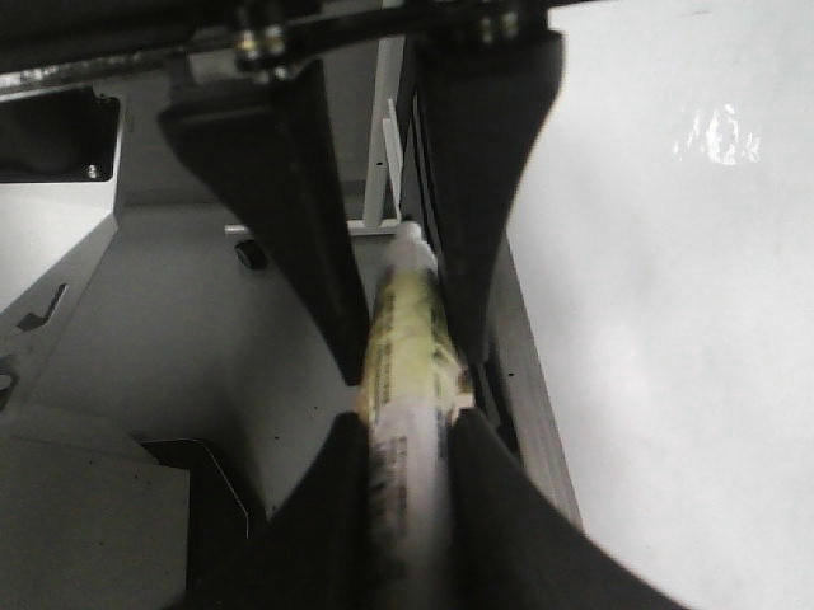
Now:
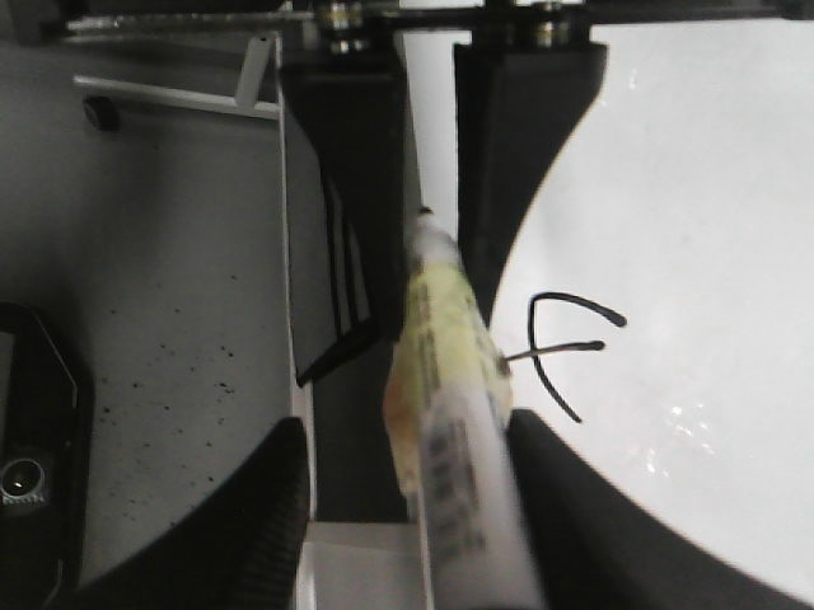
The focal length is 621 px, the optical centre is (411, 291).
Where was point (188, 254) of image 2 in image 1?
[337, 372]
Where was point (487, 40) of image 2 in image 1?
moved
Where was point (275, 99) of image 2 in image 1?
[398, 213]
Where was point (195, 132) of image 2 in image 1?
hidden
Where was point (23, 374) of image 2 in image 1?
[199, 509]
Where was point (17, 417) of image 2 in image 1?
[196, 552]
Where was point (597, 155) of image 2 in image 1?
[706, 223]
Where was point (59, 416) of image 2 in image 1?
[234, 547]
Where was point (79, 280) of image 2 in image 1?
[244, 410]
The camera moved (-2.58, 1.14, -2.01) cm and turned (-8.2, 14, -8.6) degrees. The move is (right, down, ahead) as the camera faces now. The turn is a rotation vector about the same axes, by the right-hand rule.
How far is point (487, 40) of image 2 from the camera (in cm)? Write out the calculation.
Same point in image 1: it moved, so can't triangulate
Depth ≈ 11.8 cm
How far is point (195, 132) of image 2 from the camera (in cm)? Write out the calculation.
Same point in image 1: hidden, so can't triangulate
Depth ≈ 121.8 cm
